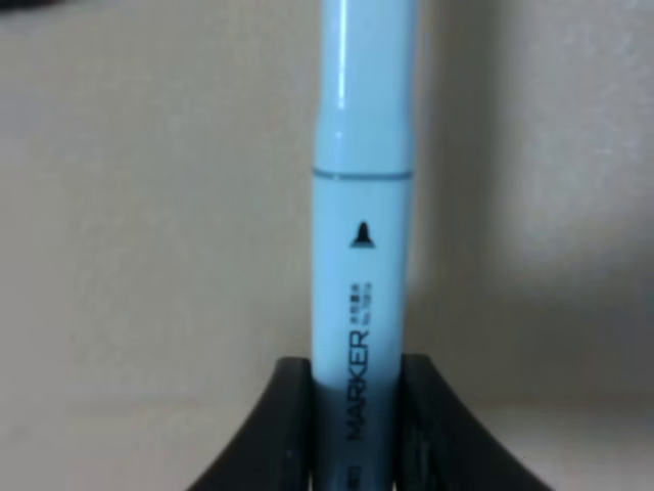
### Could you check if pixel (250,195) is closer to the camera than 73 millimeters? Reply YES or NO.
NO.

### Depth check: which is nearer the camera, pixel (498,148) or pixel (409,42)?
Pixel (409,42), I think.

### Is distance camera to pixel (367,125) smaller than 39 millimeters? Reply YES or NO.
NO.

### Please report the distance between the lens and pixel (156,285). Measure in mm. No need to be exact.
Its depth is about 158 millimeters.

